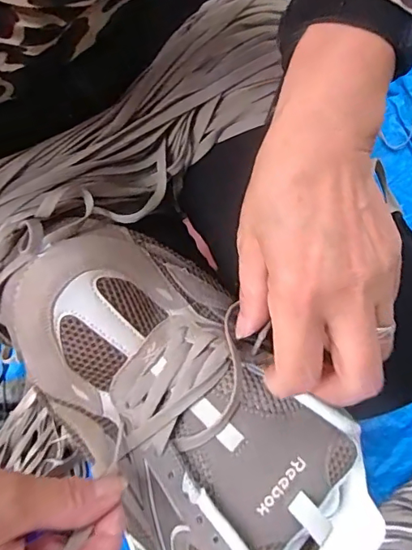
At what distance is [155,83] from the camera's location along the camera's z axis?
0.310m

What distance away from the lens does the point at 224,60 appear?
0.311 metres

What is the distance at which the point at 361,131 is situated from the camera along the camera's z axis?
0.708ft

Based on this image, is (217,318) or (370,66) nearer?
(370,66)

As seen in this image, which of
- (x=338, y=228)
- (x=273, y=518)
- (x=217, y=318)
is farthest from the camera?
(x=217, y=318)

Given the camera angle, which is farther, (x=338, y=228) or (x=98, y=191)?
(x=98, y=191)

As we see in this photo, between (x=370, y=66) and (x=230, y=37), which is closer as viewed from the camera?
(x=370, y=66)

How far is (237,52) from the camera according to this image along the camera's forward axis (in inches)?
12.24

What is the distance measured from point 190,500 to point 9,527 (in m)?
0.086

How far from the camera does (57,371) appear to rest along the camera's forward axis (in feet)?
0.948

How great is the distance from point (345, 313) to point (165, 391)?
0.383 ft

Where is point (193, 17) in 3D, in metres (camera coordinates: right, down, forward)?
(-0.009, -0.181, 0.317)

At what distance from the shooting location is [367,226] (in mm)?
215

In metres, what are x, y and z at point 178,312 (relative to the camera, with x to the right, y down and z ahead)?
(-0.016, 0.022, 0.301)

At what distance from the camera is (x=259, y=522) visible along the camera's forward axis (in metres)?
0.259

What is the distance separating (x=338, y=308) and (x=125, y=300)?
13.2 cm

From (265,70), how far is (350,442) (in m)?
0.236

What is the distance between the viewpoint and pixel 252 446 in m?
0.265

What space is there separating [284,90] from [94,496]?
218mm

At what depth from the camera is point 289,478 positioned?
259mm

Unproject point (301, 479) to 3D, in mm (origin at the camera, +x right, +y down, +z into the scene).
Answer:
(51, 105, 263)

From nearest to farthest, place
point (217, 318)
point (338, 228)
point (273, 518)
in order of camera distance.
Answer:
point (338, 228), point (273, 518), point (217, 318)
